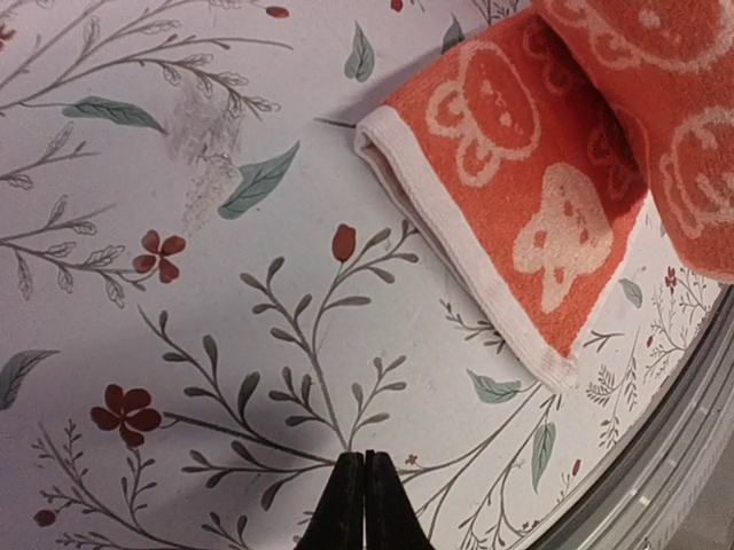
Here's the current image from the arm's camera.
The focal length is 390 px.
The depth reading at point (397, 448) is 12cm.
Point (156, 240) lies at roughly 10cm from the camera.
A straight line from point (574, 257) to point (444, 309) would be 7cm long.
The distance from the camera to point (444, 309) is 13cm.
